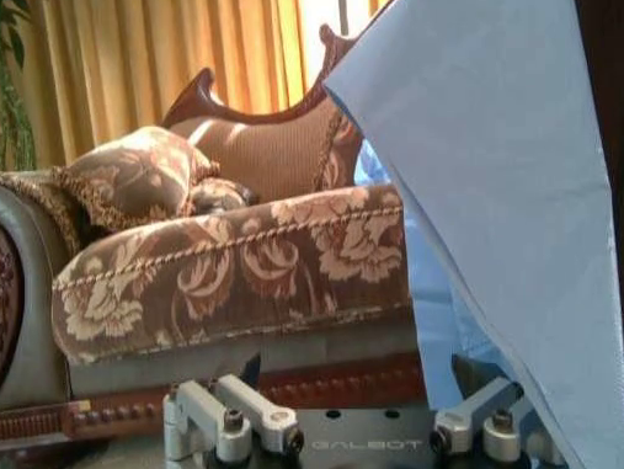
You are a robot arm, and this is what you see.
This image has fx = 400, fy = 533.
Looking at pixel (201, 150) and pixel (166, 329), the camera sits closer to pixel (166, 329).
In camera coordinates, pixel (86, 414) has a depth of 1054 millimetres.
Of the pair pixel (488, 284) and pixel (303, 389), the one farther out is pixel (303, 389).
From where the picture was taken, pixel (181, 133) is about 1868 millimetres away.
